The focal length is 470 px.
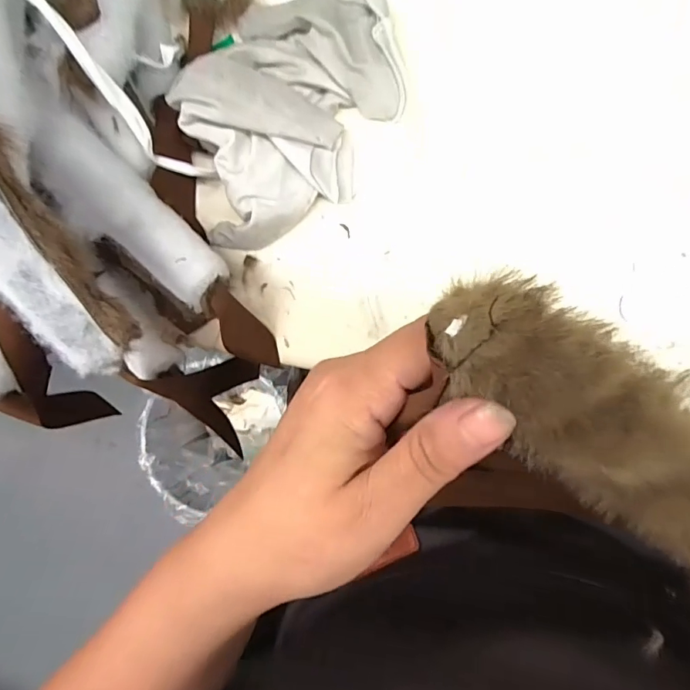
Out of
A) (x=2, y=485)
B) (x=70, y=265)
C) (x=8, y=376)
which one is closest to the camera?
(x=70, y=265)

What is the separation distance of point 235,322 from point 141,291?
0.06 metres

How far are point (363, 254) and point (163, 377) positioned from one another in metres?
0.14

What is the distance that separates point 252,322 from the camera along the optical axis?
0.906ft

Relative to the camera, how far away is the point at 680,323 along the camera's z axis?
24.6 cm

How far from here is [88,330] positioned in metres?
0.22

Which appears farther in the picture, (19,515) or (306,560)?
(19,515)

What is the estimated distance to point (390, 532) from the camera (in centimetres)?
14.9

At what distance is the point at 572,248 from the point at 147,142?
243 mm

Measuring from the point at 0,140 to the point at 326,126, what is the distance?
0.499 ft

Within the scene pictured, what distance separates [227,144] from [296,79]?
5.8cm

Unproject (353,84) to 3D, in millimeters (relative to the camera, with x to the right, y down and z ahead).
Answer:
(6, -149, 268)

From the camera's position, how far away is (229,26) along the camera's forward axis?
0.29 metres

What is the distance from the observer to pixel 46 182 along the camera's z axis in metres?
0.25

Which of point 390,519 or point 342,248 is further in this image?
point 342,248

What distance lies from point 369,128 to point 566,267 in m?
0.15

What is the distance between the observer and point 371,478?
0.483ft

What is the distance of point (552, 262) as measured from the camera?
268mm

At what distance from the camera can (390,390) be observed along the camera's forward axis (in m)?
0.16

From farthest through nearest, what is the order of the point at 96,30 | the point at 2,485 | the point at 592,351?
the point at 2,485 → the point at 96,30 → the point at 592,351

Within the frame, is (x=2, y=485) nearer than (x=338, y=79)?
No

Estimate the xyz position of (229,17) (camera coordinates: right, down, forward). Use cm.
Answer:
(-6.8, -19.5, 28.4)

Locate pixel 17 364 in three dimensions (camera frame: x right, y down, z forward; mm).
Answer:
(-175, 11, 263)
